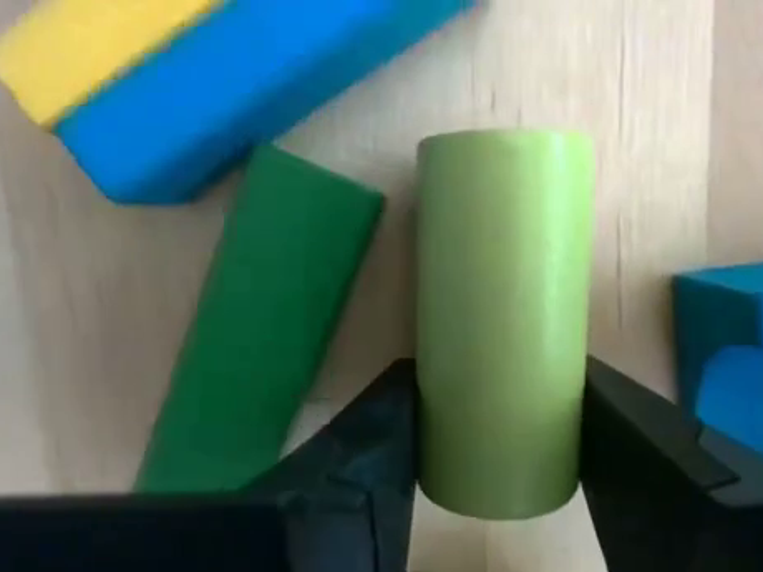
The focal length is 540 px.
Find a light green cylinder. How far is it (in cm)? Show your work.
Position in the image: (508, 179)
Endpoints: (505, 131), (505, 518)
Apparent size = 518 - 131 = 387 px
Real size ≈ 5.9 cm
Distance from the camera = focal length · real size / apparent size = 540 · 5.9 / 387 = 8.2 cm
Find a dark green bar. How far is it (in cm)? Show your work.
Position in the image: (301, 221)
Endpoints: (197, 315), (318, 364)
Apparent size = √((318 - 197)² + (364 - 315)²) = 131 px
Real size ≈ 2.3 cm
Distance from the camera = focal length · real size / apparent size = 540 · 2.3 / 131 = 9.5 cm
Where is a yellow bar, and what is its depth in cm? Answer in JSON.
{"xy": [77, 42], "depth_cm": 7.9}
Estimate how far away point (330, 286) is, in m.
0.095
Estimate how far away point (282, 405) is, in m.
0.097
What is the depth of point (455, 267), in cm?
8.3
